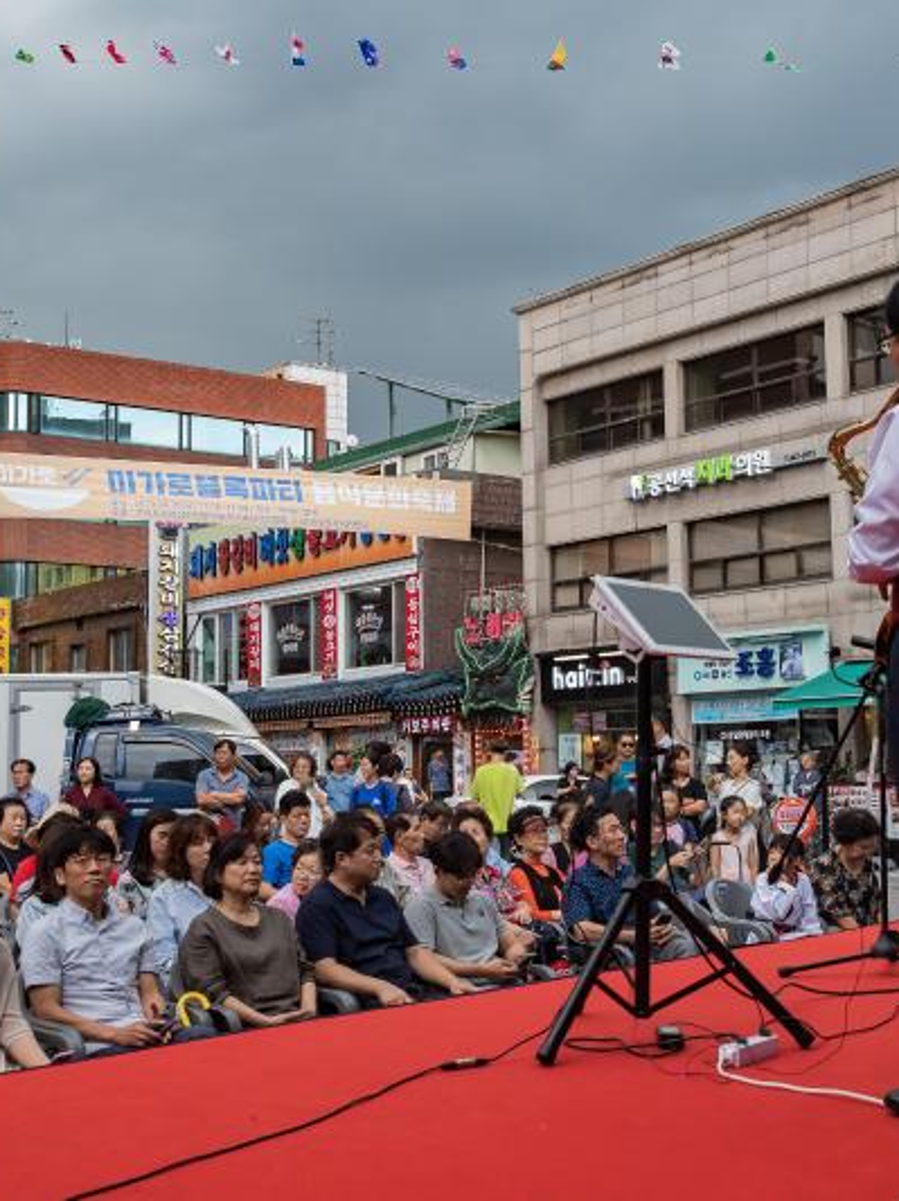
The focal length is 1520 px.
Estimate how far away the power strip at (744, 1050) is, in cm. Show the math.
Endpoints: (716, 1059), (779, 1044)
Real size ≈ 16.1 cm
Apparent size = sqrt((779 - 716)^2 + (1059 - 1044)^2) = 65 px
Depth = focal length * real size / apparent size = 1520 * 16.1 / 65 = 376.5 cm
